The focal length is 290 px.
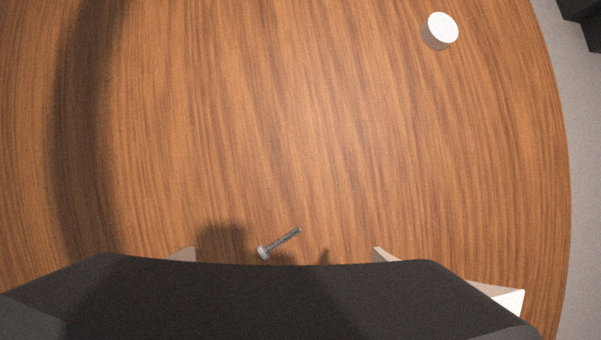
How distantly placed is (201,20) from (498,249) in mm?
410

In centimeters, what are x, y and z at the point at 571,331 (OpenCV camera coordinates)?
(155.9, 93.1, 92.2)

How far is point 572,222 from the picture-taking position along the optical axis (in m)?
0.90

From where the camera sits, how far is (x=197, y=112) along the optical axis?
10.18 inches

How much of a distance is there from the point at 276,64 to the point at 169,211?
0.18m

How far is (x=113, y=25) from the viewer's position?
25.5 centimetres

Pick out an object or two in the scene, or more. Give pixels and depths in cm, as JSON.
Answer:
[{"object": "cylinder", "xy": [439, 31], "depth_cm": 23.8}, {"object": "bolt", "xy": [274, 245], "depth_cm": 25.2}]

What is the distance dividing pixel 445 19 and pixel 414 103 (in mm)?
97

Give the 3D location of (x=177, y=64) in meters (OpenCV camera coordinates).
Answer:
(-0.124, -0.107, 0.257)

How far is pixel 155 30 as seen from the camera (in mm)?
256

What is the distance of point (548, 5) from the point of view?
88.2 cm

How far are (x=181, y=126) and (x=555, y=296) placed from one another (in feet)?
1.76

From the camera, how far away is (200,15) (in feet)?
0.84

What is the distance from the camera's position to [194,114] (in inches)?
10.18

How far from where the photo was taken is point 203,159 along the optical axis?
0.26 meters
